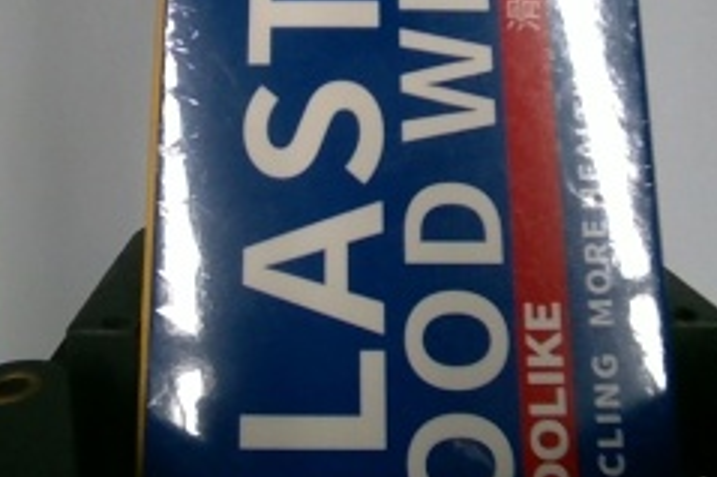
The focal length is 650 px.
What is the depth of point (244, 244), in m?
0.06
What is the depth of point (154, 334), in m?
0.06
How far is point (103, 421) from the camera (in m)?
0.07
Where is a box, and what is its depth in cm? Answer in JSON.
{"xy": [409, 391], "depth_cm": 5.9}
